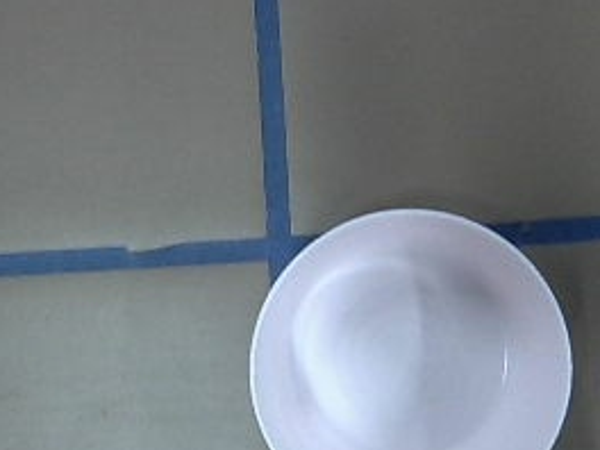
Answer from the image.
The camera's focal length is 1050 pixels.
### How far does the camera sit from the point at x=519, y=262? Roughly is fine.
16 inches.

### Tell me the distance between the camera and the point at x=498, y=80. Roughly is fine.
17 inches.

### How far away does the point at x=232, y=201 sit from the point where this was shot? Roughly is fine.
17 inches.

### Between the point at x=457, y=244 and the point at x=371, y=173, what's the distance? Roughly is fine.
2 inches.

